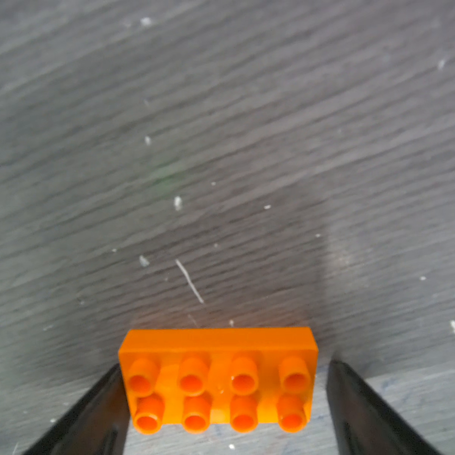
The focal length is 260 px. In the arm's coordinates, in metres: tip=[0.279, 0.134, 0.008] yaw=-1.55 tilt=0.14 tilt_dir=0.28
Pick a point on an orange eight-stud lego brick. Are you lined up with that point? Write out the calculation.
Orange eight-stud lego brick: at (218, 378)
Where the gripper would land: (240, 374)
Gap right in the image ~ -0.007 m
Gap up in the image ~ 0.010 m
Image right, in the arm's axes = (cos(yaw), sin(yaw)) = (cos(-1.55), sin(-1.55)) = (0.021, -1.000)
Image up, in the arm's axes = (-sin(yaw), cos(yaw)) = (1.000, 0.021)
Move = gap right * image right + gap up * image up = -0.007 * (0.021, -1.000) + 0.010 * (1.000, 0.021) = (0.010, 0.007) m
New position = tip + move = (0.279, 0.134) + (0.010, 0.007) = (0.289, 0.141) m
Distance to move = sqrt(0.010**2 + 0.007**2) = 0.012 m
Lined up (within 0.02 m)? 0.012 < 0.02, so yes
